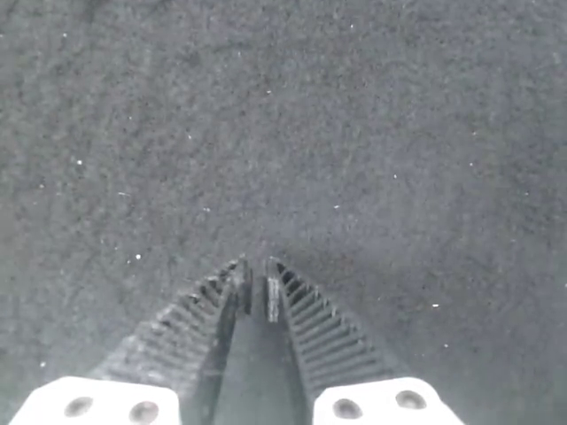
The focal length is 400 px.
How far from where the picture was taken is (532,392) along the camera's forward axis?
5.52 inches

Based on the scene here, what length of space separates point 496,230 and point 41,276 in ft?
0.515

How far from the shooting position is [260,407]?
13.4cm

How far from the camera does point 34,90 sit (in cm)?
13.7

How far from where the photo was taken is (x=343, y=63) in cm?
14.3

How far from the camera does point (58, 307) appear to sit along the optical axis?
134 mm

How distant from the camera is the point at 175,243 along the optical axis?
137mm

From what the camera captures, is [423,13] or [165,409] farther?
[423,13]

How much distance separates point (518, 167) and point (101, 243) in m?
0.148

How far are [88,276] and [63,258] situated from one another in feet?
0.034

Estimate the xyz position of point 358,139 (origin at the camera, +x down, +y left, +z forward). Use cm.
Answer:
(-2.6, -2.4, 14.1)

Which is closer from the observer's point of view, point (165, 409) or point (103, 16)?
point (165, 409)

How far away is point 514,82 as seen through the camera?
0.146m

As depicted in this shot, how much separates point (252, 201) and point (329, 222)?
2.8 centimetres

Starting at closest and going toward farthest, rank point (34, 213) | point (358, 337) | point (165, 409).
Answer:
1. point (165, 409)
2. point (358, 337)
3. point (34, 213)

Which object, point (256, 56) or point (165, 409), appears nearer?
point (165, 409)

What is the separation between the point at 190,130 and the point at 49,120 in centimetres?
4.7

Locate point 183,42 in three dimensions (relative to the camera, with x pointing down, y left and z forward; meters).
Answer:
(-0.060, 0.038, 0.141)

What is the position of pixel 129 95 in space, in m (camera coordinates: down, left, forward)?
(-0.041, 0.056, 0.138)

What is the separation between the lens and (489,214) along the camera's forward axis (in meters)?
0.142

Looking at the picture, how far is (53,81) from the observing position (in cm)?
13.7

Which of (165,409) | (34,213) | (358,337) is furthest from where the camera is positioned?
(34,213)
